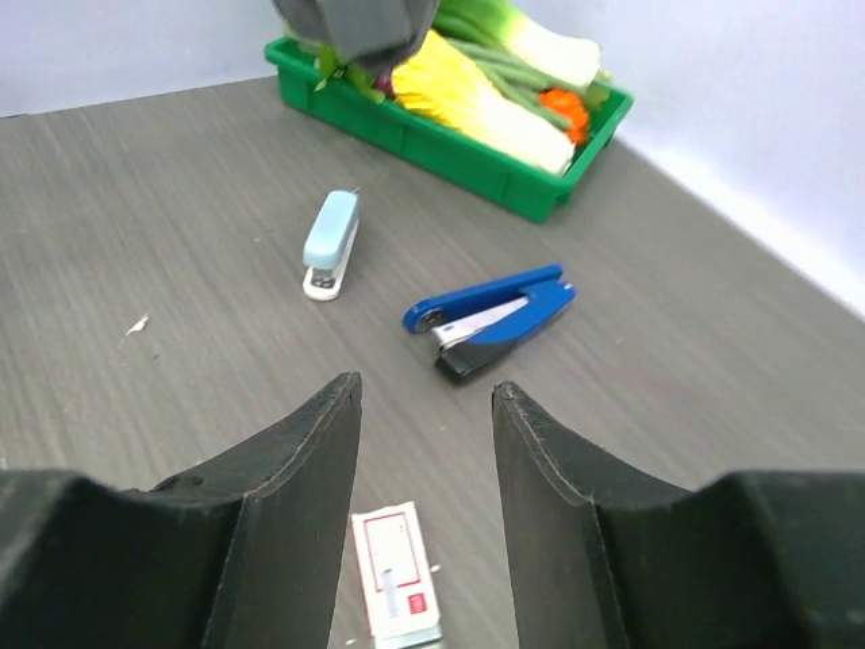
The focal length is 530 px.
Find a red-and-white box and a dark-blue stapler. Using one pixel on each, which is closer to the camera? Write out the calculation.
Red-and-white box: pixel (403, 614), depth ≈ 29.1 cm
Dark-blue stapler: pixel (481, 321), depth ≈ 41.9 cm
Depths: 29.1 < 41.9
Answer: red-and-white box
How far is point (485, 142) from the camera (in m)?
0.522
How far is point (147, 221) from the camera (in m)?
0.466
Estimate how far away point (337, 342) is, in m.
0.415
